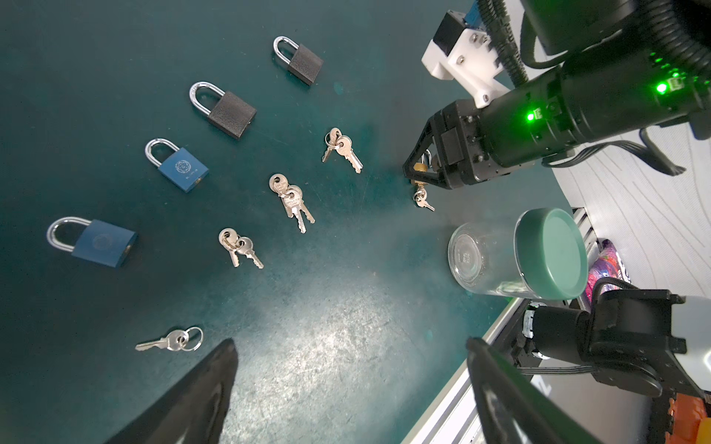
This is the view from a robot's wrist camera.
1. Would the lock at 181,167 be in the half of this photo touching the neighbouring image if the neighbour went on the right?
No
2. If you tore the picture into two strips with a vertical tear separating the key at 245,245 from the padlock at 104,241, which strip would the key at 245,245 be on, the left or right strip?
Right
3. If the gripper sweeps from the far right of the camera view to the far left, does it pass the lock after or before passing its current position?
After
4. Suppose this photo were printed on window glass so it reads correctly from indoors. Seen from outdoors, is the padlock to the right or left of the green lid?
Right
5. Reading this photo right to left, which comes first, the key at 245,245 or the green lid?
The green lid
